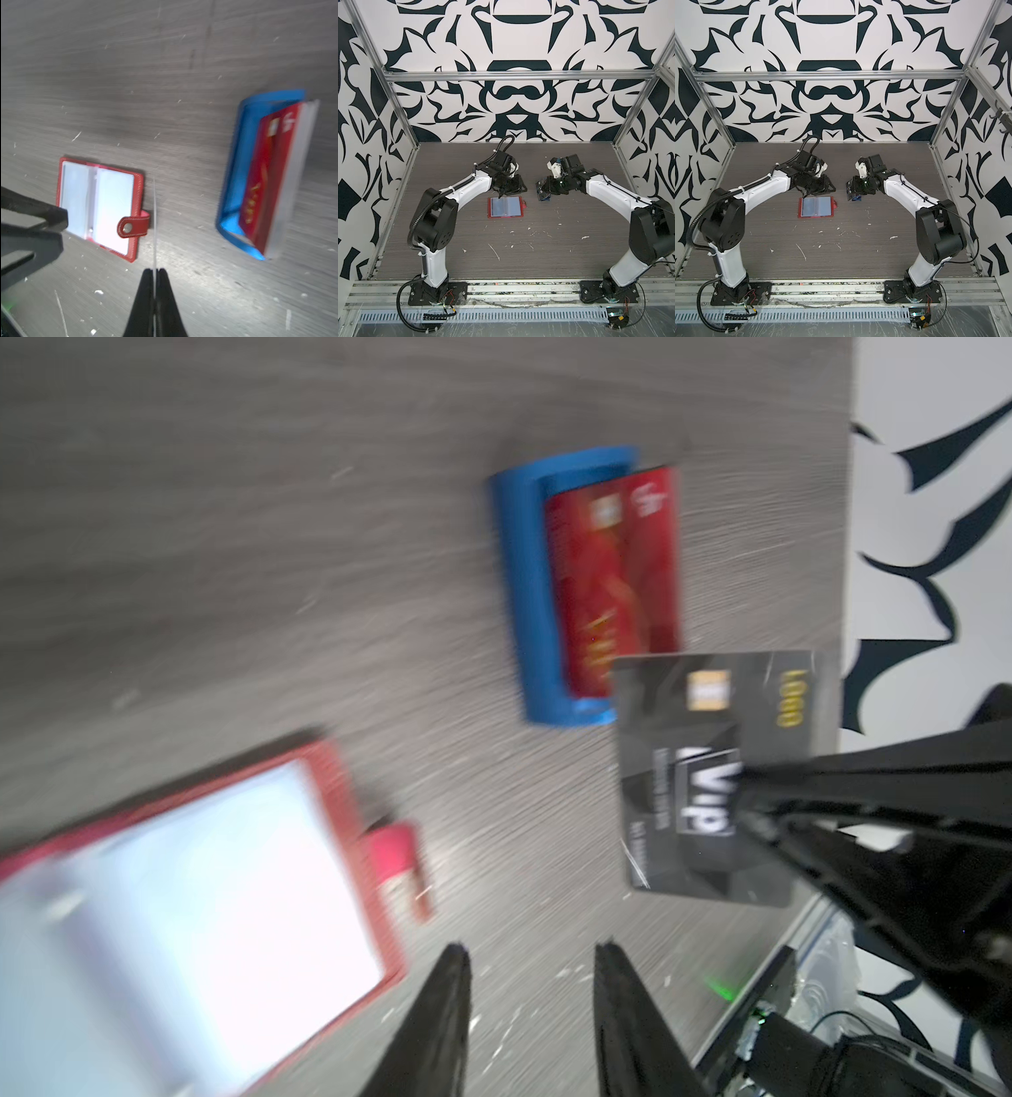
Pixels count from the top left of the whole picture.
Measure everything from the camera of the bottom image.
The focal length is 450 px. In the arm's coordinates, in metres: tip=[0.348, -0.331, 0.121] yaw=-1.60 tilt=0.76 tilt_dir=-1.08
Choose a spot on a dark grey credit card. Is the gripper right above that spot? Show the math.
Dark grey credit card: at (703, 764)
Going straight down, the gripper lands at: (355, 844)
Offset right in the picture ~ 0.061 m
Offset up in the picture ~ 0.037 m
Picture right, in the arm's axes = (cos(yaw), sin(yaw)) = (cos(-1.60), sin(-1.60)) = (-0.029, -1.000)
Picture up, in the arm's axes = (-sin(yaw), cos(yaw)) = (1.000, -0.029)
Move = offset right * picture right + offset up * picture up = 0.061 * (-0.029, -1.000) + 0.037 * (1.000, -0.029) = (0.035, -0.062) m
Target = tip + move = (0.348, -0.331) + (0.035, -0.062) = (0.383, -0.393) m
Distance to move = sqrt(0.035**2 + (-0.062)**2) = 0.071 m
Lined up (within 0.02 m)? 0.071 >= 0.02, so no
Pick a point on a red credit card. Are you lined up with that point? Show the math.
Red credit card: at (607, 580)
Going straight down, the gripper lands at: (355, 844)
Offset right in the picture ~ 0.093 m
Offset up in the picture ~ 0.096 m
Picture right, in the arm's axes = (cos(yaw), sin(yaw)) = (cos(-1.60), sin(-1.60)) = (-0.029, -1.000)
Picture up, in the arm's axes = (-sin(yaw), cos(yaw)) = (1.000, -0.029)
Move = offset right * picture right + offset up * picture up = 0.093 * (-0.029, -1.000) + 0.096 * (1.000, -0.029) = (0.093, -0.096) m
Target = tip + move = (0.348, -0.331) + (0.093, -0.096) = (0.441, -0.427) m
Distance to move = sqrt(0.093**2 + (-0.096)**2) = 0.134 m
Lined up (within 0.02 m)? 0.134 >= 0.02, so no
